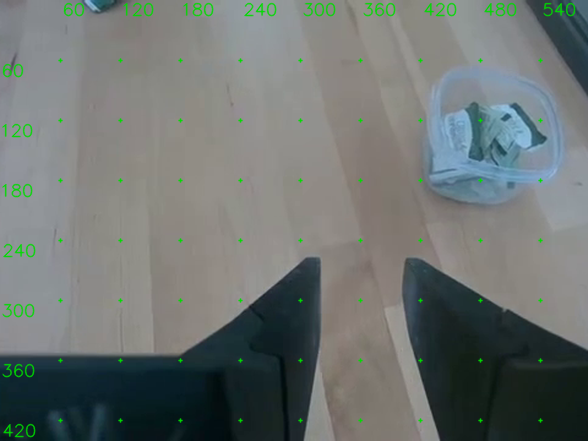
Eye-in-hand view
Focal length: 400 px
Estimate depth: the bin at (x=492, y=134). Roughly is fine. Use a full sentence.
Measured from the camera, the bin at (x=492, y=134) is 0.25 meters away.

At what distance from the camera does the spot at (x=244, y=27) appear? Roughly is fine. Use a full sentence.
From where the picture was taken, the spot at (x=244, y=27) is about 0.36 meters away.

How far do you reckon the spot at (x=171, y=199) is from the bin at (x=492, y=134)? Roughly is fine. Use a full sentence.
The distance from the spot at (x=171, y=199) to the bin at (x=492, y=134) is 0.22 meters.

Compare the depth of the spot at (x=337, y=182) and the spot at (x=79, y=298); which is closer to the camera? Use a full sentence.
Between the spot at (x=337, y=182) and the spot at (x=79, y=298), the one that comes first in depth is the spot at (x=79, y=298).

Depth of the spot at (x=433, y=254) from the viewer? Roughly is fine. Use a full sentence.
The distance from the camera to the spot at (x=433, y=254) is 0.27 meters.

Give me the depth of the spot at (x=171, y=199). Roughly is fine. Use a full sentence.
The spot at (x=171, y=199) has a depth from the camera of 0.28 meters.

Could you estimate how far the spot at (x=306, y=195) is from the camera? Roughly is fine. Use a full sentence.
Along the camera's viewing axis, the spot at (x=306, y=195) is 0.28 meters out.

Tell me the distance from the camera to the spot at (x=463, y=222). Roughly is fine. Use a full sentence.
The spot at (x=463, y=222) has a depth from the camera of 0.28 meters.

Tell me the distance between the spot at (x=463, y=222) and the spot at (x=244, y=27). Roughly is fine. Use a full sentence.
The estimated distance from the spot at (x=244, y=27) to the spot at (x=463, y=222) is 0.25 meters.

